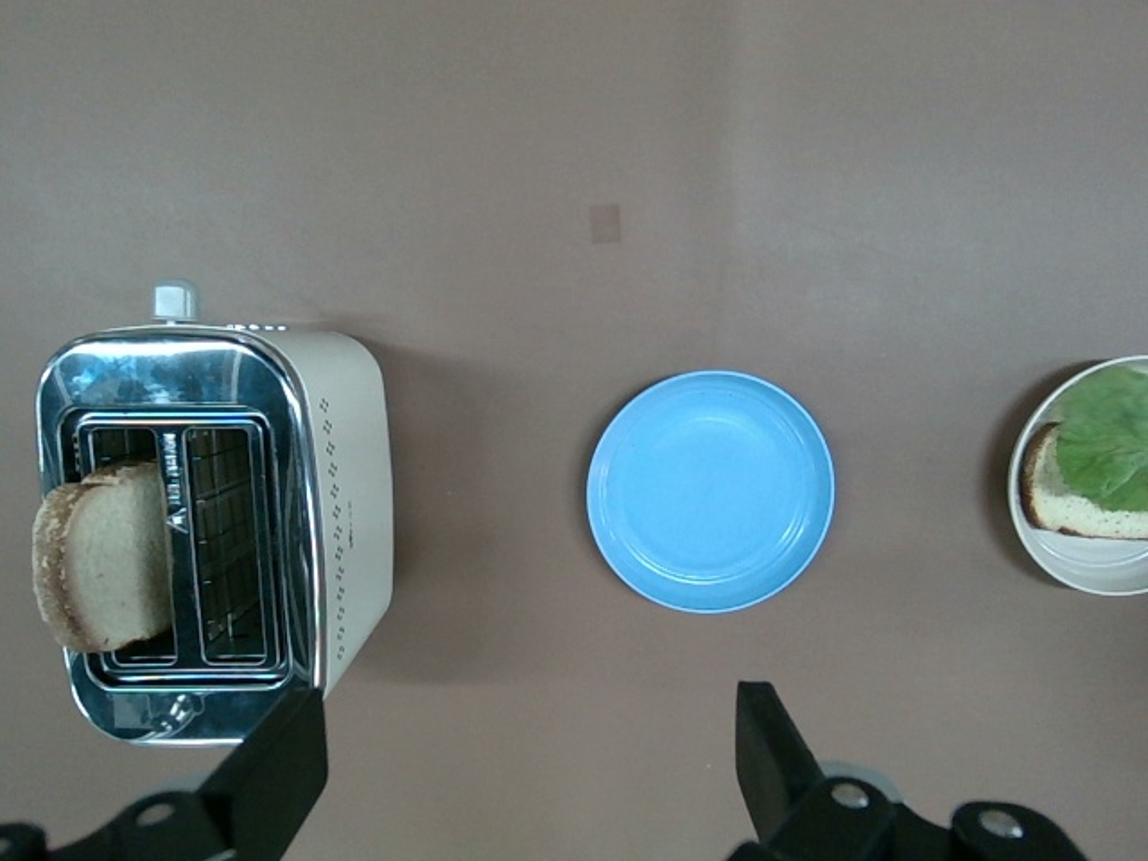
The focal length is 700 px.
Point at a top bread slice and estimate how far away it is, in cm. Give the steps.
Pixel: (101, 555)
Edges: (92, 475), (110, 650)
Size in the image = √((110 - 92)² + (650 - 475)²) = 176 px
Physical size ≈ 9.6 cm
Depth = focal length · physical size / size in the image = 700 · 9.6 / 176 = 38.2 cm
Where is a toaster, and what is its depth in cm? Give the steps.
Pixel: (260, 420)
Edges: (206, 325), (231, 740)
Size in the image = √((231 - 206)² + (740 - 325)²) = 416 px
Physical size ≈ 24.6 cm
Depth = focal length · physical size / size in the image = 700 · 24.6 / 416 = 41.4 cm
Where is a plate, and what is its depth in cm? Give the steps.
Pixel: (711, 467)
Edges: (587, 492), (833, 492)
Size in the image = 833 - 587 = 246 px
Physical size ≈ 19.7 cm
Depth = focal length · physical size / size in the image = 700 · 19.7 / 246 = 56.1 cm
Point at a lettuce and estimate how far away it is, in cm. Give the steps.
Pixel: (1102, 440)
Edges: (1102, 370), (1102, 508)
Size in the image = 508 - 370 = 138 px
Physical size ≈ 11.3 cm
Depth = focal length · physical size / size in the image = 700 · 11.3 / 138 = 57.3 cm
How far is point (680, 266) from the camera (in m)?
0.550
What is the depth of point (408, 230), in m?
0.544
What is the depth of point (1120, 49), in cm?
53.0
